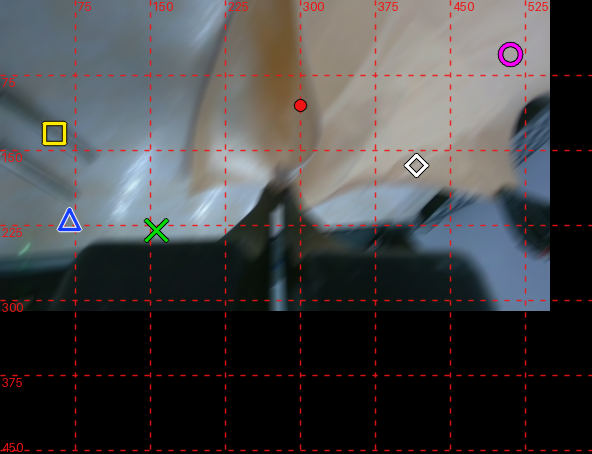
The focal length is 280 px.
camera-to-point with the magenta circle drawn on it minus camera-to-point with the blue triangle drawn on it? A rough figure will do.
5 inches
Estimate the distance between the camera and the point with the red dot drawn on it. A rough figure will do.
7 inches
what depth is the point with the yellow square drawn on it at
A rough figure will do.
5 inches
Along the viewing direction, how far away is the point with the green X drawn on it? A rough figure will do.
8 inches
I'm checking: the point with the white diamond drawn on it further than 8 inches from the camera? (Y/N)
Y
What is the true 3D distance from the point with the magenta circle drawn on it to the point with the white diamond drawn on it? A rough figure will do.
6 inches
